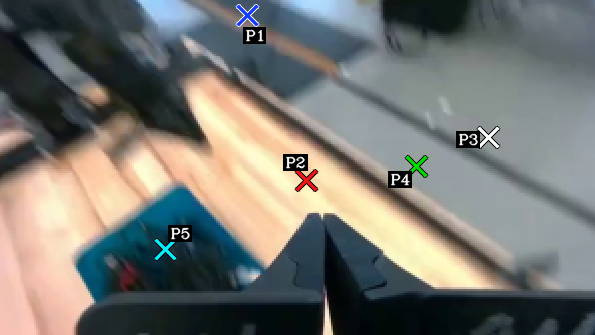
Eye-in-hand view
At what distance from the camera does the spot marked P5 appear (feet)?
approx. 1.5 ft
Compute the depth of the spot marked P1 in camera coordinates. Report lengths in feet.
approx. 9.7 ft
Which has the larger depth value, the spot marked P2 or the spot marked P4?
the spot marked P4
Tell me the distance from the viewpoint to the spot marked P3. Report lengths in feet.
approx. 5.9 ft
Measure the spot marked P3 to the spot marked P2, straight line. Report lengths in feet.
approx. 5.3 ft
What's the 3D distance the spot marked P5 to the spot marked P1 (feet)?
approx. 9.7 ft
